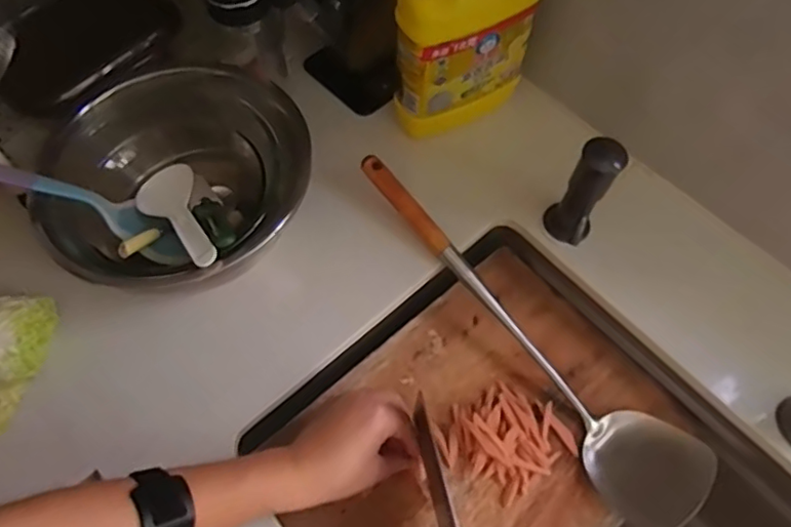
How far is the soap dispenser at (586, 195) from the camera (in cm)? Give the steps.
Opposite edges: (615, 139), (556, 240)
Actual size ≈ 10.8 cm
Apparent size = √((615 - 556)² + (240 - 139)²) = 117 px
Focal length ≈ 600 px
Distance = focal length · actual size / apparent size = 600 · 10.8 / 117 = 55.4 cm
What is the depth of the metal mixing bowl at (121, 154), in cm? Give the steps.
Opposite edges: (36, 167), (311, 167)
Actual size ≈ 27.4 cm
Apparent size = 311 - 36 = 275 px
Distance = focal length · actual size / apparent size = 600 · 27.4 / 275 = 59.8 cm
